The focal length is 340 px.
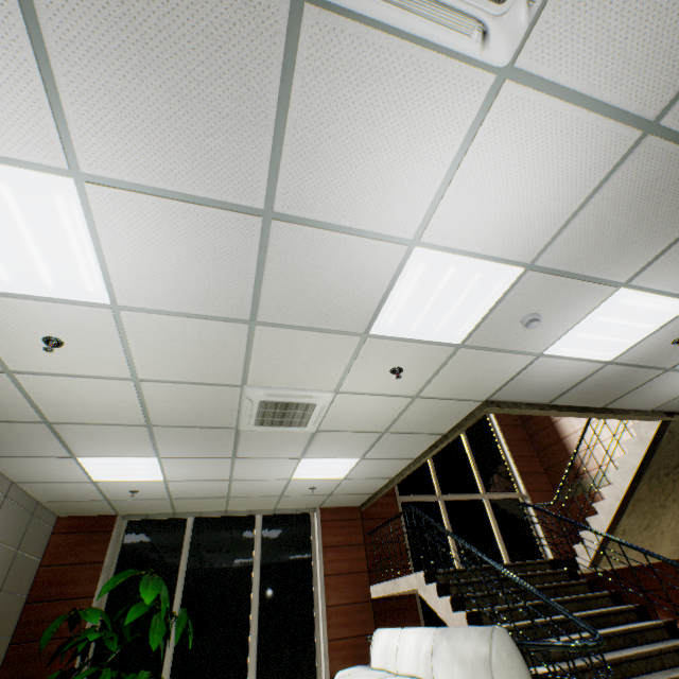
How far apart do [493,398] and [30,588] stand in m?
7.98

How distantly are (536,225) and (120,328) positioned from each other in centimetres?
322

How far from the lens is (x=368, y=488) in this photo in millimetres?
6945

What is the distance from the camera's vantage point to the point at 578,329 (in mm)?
3348

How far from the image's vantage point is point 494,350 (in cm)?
351

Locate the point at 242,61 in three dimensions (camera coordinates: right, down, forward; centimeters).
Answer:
(-43, -124, 151)

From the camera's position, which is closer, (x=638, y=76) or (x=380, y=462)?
(x=638, y=76)

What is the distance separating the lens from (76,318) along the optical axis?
8.48 feet

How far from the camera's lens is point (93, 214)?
198 centimetres

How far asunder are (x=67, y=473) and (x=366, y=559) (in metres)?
5.86

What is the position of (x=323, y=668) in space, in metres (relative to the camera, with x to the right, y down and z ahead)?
(-0.29, 5.91, 6.09)

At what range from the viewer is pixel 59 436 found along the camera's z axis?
400 centimetres

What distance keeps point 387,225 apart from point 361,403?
2407 millimetres

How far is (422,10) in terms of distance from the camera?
140 cm

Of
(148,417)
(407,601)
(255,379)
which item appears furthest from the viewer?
(407,601)

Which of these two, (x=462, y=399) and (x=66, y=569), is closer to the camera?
(x=462, y=399)

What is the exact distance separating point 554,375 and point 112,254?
4.50 m

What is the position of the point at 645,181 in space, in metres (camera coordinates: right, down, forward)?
(1.95, -1.01, 2.17)

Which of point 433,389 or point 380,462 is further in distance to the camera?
point 380,462

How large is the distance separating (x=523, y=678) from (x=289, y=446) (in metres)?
3.36

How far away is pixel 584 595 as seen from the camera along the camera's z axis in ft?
16.0

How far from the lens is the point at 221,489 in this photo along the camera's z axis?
6.06m

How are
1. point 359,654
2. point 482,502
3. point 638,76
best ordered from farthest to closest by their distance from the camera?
1. point 482,502
2. point 359,654
3. point 638,76
